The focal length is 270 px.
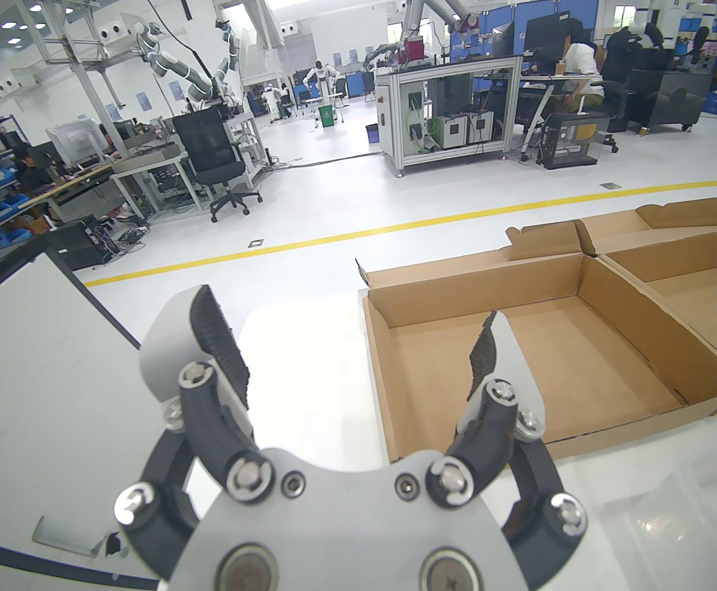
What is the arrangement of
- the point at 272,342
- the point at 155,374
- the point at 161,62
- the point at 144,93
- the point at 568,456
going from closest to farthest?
the point at 155,374
the point at 568,456
the point at 272,342
the point at 161,62
the point at 144,93

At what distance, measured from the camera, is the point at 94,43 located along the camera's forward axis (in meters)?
2.769

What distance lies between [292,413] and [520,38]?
4044 millimetres

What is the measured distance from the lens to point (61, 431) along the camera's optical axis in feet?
1.135

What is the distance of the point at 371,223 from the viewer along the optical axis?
90.20 inches

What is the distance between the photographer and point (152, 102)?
371.9cm

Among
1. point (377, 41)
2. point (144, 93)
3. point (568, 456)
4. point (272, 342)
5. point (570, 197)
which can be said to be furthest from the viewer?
point (377, 41)

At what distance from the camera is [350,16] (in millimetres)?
4339

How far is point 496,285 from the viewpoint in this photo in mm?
383

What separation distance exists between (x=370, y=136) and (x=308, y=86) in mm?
2380

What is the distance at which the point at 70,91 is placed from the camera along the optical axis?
328.2 cm

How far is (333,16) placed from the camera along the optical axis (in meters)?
4.377

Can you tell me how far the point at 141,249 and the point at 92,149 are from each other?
1.896 metres

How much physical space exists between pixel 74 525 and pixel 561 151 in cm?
376.1

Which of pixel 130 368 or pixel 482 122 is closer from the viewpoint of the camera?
pixel 130 368

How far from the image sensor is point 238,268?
2116 millimetres

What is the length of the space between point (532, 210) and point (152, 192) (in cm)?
466.1

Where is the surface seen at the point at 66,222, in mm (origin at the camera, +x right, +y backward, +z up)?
(-2982, -2617, 813)

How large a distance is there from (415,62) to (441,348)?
328.8 centimetres

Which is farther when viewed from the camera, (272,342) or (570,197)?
(570,197)

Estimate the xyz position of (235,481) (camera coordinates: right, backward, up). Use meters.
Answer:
(-0.026, -0.059, -0.041)

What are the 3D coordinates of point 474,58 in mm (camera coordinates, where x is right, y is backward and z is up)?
(1278, -2573, 2468)

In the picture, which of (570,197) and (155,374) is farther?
(570,197)
